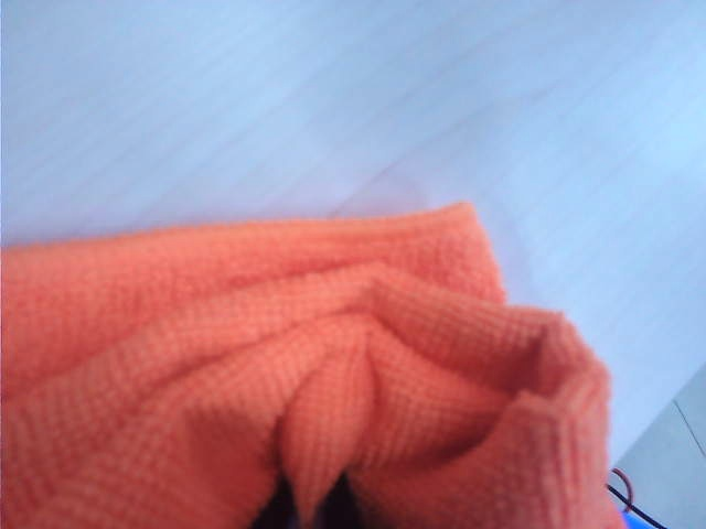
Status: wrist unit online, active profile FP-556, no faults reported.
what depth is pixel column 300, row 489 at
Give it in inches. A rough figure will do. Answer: 3
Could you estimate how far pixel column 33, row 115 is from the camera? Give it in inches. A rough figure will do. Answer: 3
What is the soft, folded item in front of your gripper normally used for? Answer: Wiping and cleaning surfaces
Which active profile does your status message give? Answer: The active profile is FP-556.
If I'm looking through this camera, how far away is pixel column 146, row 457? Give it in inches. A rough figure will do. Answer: 3
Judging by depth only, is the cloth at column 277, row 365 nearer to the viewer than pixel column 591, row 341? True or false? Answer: True
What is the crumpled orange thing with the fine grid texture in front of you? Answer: It is a cloth.
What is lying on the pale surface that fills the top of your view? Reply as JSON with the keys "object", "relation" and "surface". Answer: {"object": "orange cloth", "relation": "on", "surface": "pale tabletop"}
